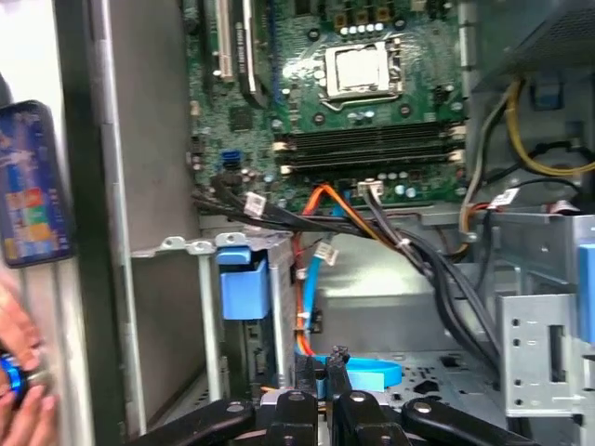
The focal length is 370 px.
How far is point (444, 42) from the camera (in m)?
0.311
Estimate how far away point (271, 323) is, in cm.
21.5
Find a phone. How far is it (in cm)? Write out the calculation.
Location: (35, 228)
Edge pixels: (20, 103), (40, 263)
Size in pixels = √((40 - 20)² + (263 - 103)²) = 161 px
Actual size ≈ 16.5 cm
Distance = focal length × actual size / size in pixels = 370 × 16.5 / 161 = 37.9 cm
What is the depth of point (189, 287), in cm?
32.6
